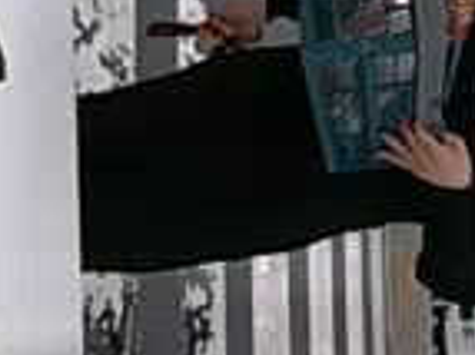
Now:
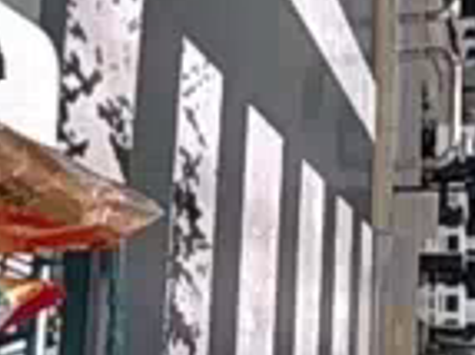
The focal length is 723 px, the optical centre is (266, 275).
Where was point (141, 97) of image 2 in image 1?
[140, 45]
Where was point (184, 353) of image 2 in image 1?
[202, 297]
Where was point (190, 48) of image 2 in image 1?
out of view
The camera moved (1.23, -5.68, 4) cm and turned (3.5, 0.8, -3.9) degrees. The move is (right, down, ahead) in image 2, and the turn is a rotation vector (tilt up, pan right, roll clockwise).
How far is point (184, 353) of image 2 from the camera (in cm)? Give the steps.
Match in image 1: (202, 297)
Lens distortion: small
With the camera's turn undone = (202, 297) rotated by (-3.5, -0.8, 3.9) degrees = (189, 337)
Shift in y = 337 − 353 = -16 px
Pixels from centre = 337 − 275 = 62 px
Depth = (focal length × move down − pixels from centre × move ahead) / shift = (723 × (-5.68) − 62 × 4) / (-16) = (-4106.64 − 248) / (-16) = -4354.64 / (-16) = 272.2 cm
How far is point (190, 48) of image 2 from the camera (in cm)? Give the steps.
Match in image 1: out of view, so can't triangulate
Depth ≈ 280.0 cm
